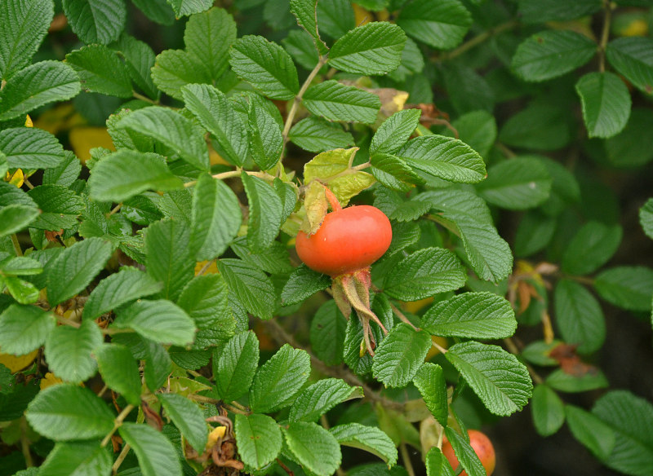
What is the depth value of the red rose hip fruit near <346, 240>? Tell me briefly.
It's 248 millimetres away.
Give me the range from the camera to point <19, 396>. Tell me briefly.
Roughly 275 millimetres from the viewpoint.
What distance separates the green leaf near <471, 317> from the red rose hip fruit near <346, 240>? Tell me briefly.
I get 44 millimetres.
